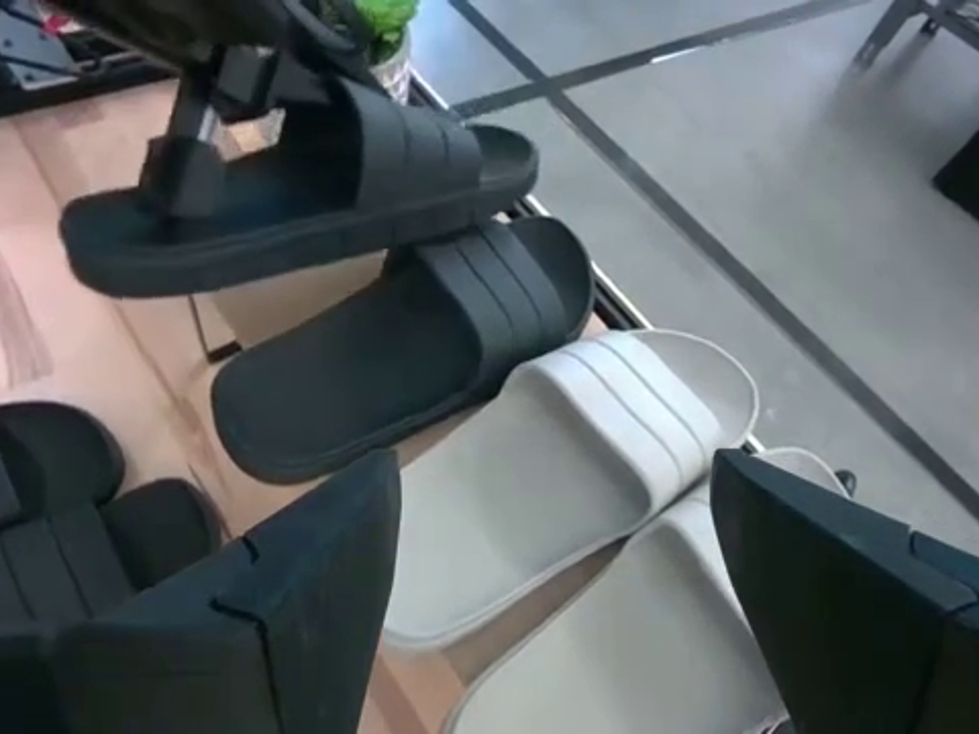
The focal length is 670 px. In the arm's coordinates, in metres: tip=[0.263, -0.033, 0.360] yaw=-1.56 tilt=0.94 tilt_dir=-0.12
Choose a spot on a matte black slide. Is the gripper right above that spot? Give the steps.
Matte black slide: pixel (302, 184)
Where the gripper would land: (419, 711)
Gap right in the picture ≈ -0.084 m
Gap up in the picture ≈ 0.196 m
Picture right, in the arm's axes = (cos(yaw), sin(yaw)) = (cos(-1.56), sin(-1.56)) = (0.011, -1.000)
Picture up, in the arm's axes = (-sin(yaw), cos(yaw)) = (1.000, 0.011)
Move = gap right × picture right + gap up × picture up = -0.084 × (0.011, -1.000) + 0.196 × (1.000, 0.011) = (0.195, 0.086) m
Target = tip + move = (0.263, -0.033) + (0.195, 0.086) = (0.458, 0.053) m
Distance to move = √(0.195² + 0.086²) = 0.213 m
Lined up (within 0.02 m)? 0.213 ≥ 0.02, so no
